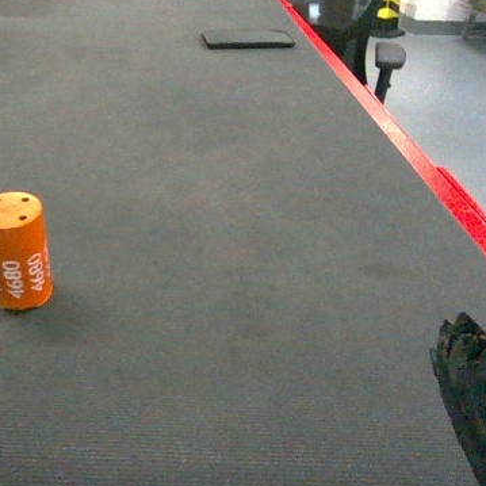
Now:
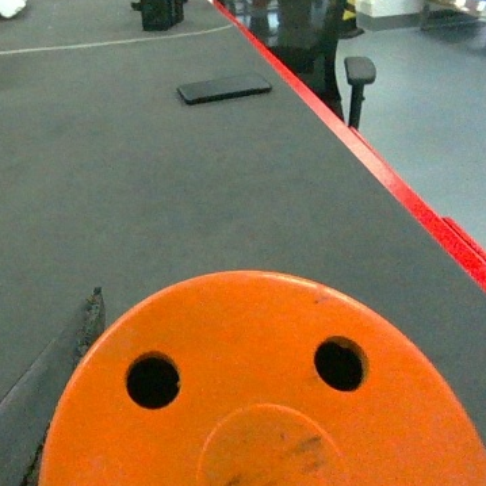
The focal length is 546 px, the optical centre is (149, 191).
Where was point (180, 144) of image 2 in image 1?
[195, 78]
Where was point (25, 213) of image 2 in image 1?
[33, 114]
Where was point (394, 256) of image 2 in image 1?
[381, 189]
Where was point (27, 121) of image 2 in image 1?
[50, 43]
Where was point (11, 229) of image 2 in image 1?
[18, 125]
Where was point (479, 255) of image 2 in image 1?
[465, 199]
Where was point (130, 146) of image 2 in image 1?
[146, 75]
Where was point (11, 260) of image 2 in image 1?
[13, 148]
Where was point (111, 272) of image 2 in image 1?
[106, 168]
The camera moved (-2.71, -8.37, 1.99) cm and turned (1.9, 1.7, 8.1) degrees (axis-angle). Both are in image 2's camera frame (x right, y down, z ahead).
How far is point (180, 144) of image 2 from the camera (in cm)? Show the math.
Same point in image 1: (195, 78)
Lens distortion: small
Without the rotation = (195, 78) rotated by (-1.9, -1.7, -8.1) degrees = (164, 93)
Disparity in y = 93 - 144 = -51 px
Pixels from centre = 93 - 191 = -98 px
Depth = (focal length * move down - pixels from centre * move ahead) / disparity = (546 * (-8.37) - (-98) * 1.99) / (-51) = (-4570.02 - (-195.02)) / (-51) = -4375 / (-51) = 85.8 cm
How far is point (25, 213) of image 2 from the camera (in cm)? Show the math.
Same point in image 1: (33, 114)
Lens distortion: small
Without the rotation = (33, 114) rotated by (-1.9, -1.7, -8.1) degrees = (8, 150)
Disparity in y = 150 - 213 = -63 px
Pixels from centre = 150 - 191 = -41 px
Depth = (focal length * move down - pixels from centre * move ahead) / disparity = (546 * (-8.37) - (-41) * 1.99) / (-63) = (-4570.02 - (-81.59)) / (-63) = -4488.43 / (-63) = 71.2 cm
